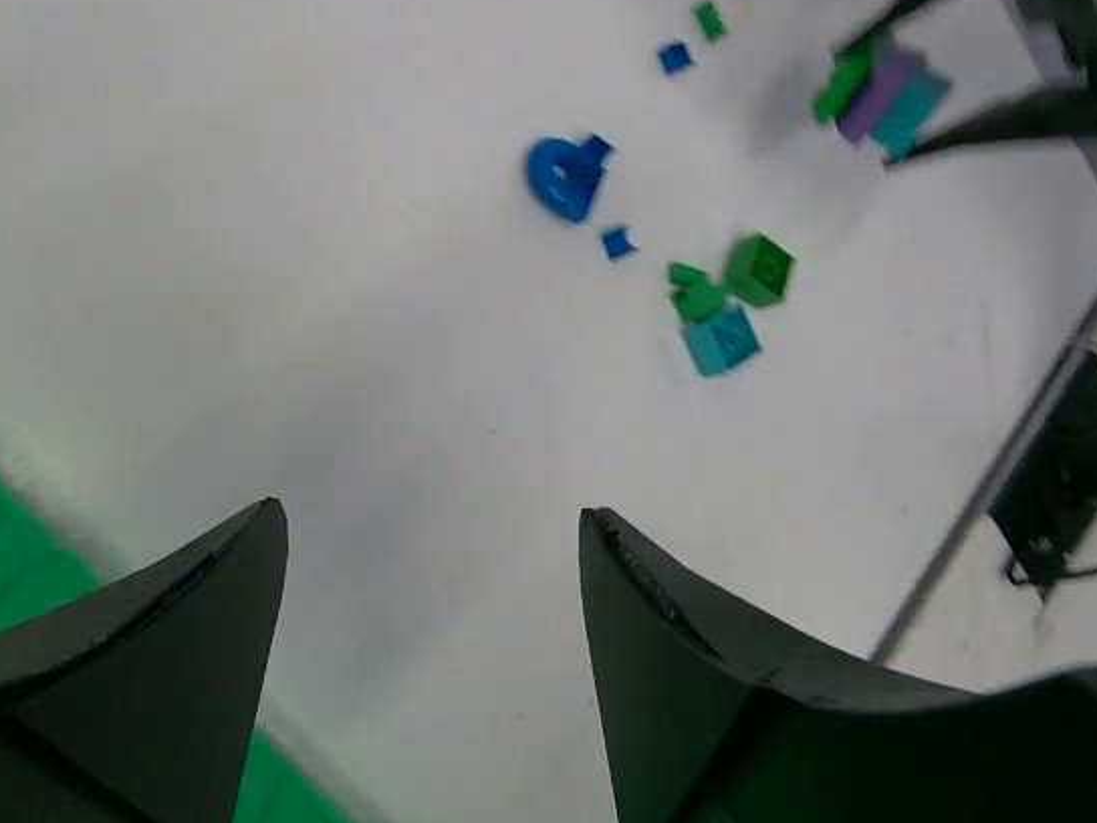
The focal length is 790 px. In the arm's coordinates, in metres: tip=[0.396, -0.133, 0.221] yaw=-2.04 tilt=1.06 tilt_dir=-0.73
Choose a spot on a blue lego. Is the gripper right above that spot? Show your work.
Blue lego: pixel (720, 345)
Spot straight below the gripper: (248, 520)
Error right in the image ≈ 0.254 m
Error up in the image ≈ 0.100 m
Image right, in the arm's axes = (cos(yaw), sin(yaw)) = (cos(-2.04), sin(-2.04)) = (-0.452, -0.892)
Image up, in the arm's axes = (-sin(yaw), cos(yaw)) = (0.892, -0.452)
Move = error right * image right + error up * image up = 0.254 * (-0.452, -0.892) + 0.100 * (0.892, -0.452) = (-0.026, -0.272) m
Target = tip + move = (0.396, -0.133) + (-0.026, -0.272) = (0.370, -0.405) m
Distance to move = sqrt((-0.026)^2 + (-0.272)^2) = 0.273 m
Lined up (within 0.02 m)? 0.273 >= 0.02, so no
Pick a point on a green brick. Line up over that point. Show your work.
Green brick: pixel (757, 275)
Spot straight below the gripper: (248, 520)
Error right in the image ≈ 0.284 m
Error up in the image ≈ 0.145 m
Image right, in the arm's axes = (cos(yaw), sin(yaw)) = (cos(-2.04), sin(-2.04)) = (-0.452, -0.892)
Image up, in the arm's axes = (-sin(yaw), cos(yaw)) = (0.892, -0.452)
Move = error right * image right + error up * image up = 0.284 * (-0.452, -0.892) + 0.145 * (0.892, -0.452) = (0.001, -0.319) m
Target = tip + move = (0.396, -0.133) + (0.001, -0.319) = (0.397, -0.452) m
Distance to move = sqrt(0.001^2 + (-0.319)^2) = 0.319 m
Lined up already (within 0.02 m)? 0.319 >= 0.02, so no
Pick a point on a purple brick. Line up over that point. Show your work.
Purple brick: pixel (900, 67)
Spot straight below the gripper: (248, 520)
Error right in the image ≈ 0.289 m
Error up in the image ≈ 0.225 m
Image right, in the arm's axes = (cos(yaw), sin(yaw)) = (cos(-2.04), sin(-2.04)) = (-0.452, -0.892)
Image up, in the arm's axes = (-sin(yaw), cos(yaw)) = (0.892, -0.452)
Move = error right * image right + error up * image up = 0.289 * (-0.452, -0.892) + 0.225 * (0.892, -0.452) = (0.070, -0.359) m
Target = tip + move = (0.396, -0.133) + (0.070, -0.359) = (0.466, -0.492) m
Distance to move = sqrt(0.070^2 + (-0.359)^2) = 0.366 m
Lined up already (within 0.02 m)? 0.366 >= 0.02, so no
